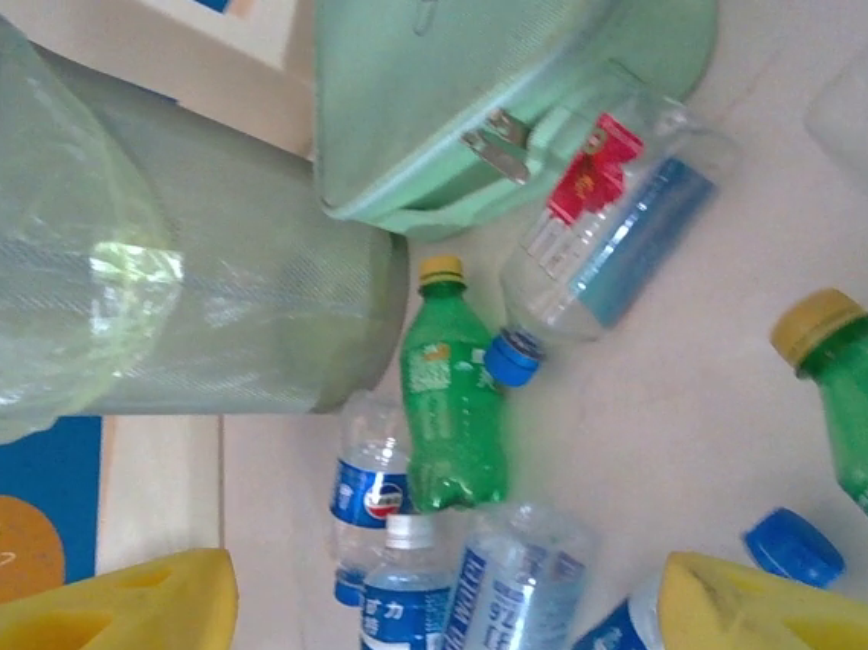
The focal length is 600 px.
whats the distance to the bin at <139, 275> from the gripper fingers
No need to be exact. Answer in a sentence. The separation between the fingertips and the bin at <139, 275> measures 30 cm.
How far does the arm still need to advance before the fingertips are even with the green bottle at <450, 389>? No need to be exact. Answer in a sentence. The green bottle at <450, 389> lies ahead of the gripper tips, along the gripper axis, by 24 cm.
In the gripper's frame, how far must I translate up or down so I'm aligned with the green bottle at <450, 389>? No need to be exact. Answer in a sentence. For the arm to point straight at the green bottle at <450, 389>, its up/down shift in the end effector's frame is 10 cm down.
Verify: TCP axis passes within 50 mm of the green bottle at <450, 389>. no
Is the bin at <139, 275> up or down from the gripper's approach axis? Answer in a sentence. In the gripper's frame, pointing straight at the bin at <139, 275> requires the gripper to move down.
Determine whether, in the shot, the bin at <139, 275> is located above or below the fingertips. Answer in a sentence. The bin at <139, 275> appears above the fingertips in the shot.
